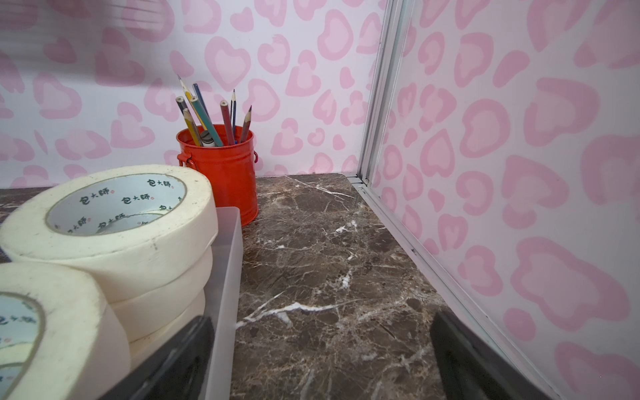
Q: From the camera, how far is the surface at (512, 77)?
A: 26.4 cm.
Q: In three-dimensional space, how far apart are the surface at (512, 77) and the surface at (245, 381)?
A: 40.3 cm.
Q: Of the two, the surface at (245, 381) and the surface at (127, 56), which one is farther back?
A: The surface at (127, 56).
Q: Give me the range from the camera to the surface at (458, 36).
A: 32.4 cm.
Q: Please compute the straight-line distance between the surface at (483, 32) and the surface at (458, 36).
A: 3.8 cm.
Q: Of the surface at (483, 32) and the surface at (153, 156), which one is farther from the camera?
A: The surface at (153, 156).
